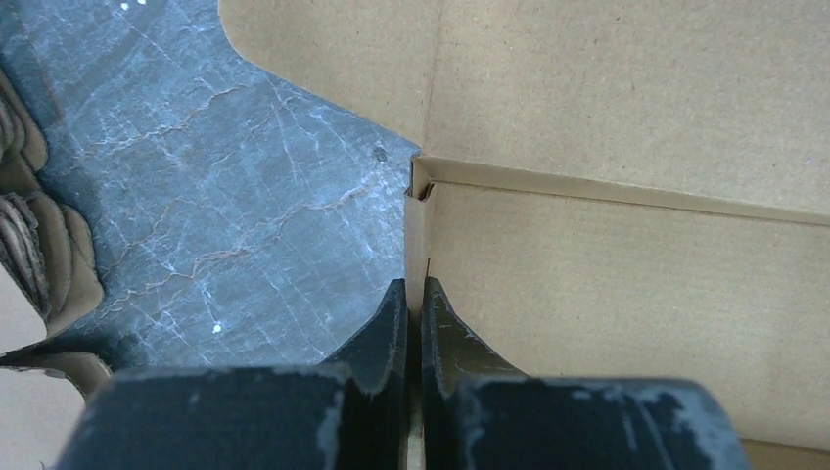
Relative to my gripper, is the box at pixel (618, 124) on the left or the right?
The box at pixel (618, 124)? right.
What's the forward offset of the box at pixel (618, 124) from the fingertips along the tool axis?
The box at pixel (618, 124): 37mm.
